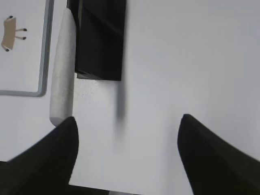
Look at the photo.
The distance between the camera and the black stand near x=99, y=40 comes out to 30.5 cm.
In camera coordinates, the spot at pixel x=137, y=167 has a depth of 33.1 cm.
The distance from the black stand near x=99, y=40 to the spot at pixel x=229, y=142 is 25.7 cm.
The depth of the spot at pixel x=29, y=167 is 7.1 cm.
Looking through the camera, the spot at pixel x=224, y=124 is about 31.9 cm away.
